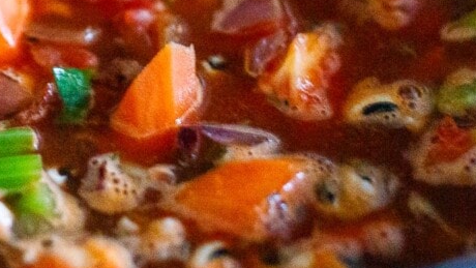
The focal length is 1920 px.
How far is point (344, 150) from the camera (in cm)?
36.1
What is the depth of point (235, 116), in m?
0.368
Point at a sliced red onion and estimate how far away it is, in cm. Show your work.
Pixel: (216, 142)
Edges: (175, 149), (276, 135)
Size in pixels = √((276 - 175)² + (149 - 135)²) = 102 px
Physical size ≈ 1.9 cm
Distance from the camera = focal length · physical size / size in pixels = 1920 · 1.9 / 102 = 35.8 cm
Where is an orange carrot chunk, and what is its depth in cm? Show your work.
Pixel: (249, 198)
Edges: (171, 207), (311, 188)
Size in pixels = √((311 - 171)² + (207 - 188)²) = 141 px
Physical size ≈ 2.6 cm
Distance from the camera = focal length · physical size / size in pixels = 1920 · 2.6 / 141 = 35.4 cm
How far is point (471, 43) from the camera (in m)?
0.383
